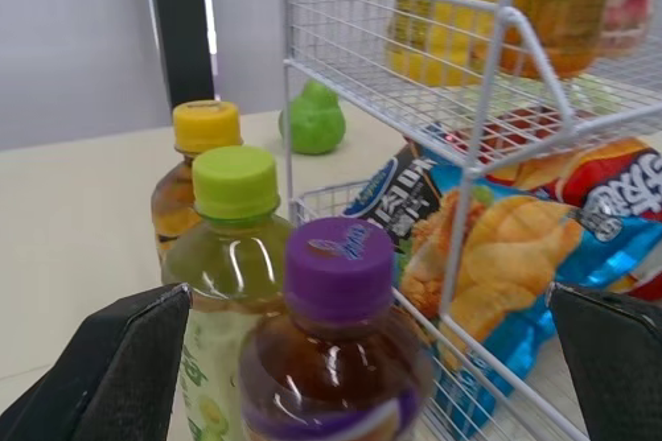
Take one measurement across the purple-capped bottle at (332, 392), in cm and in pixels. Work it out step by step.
Actual size ~ 5.7 cm
Endpoints: (239, 392), (430, 392)
Size in the image = 430 - 239 = 191 px
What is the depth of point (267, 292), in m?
0.187
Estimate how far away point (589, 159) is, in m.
0.324
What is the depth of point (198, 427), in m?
0.232
